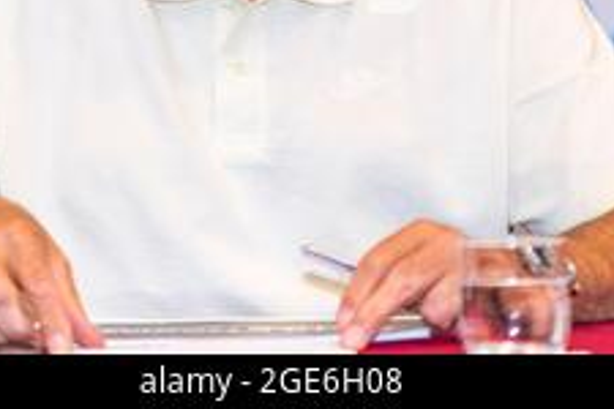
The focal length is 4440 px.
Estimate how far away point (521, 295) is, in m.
3.593
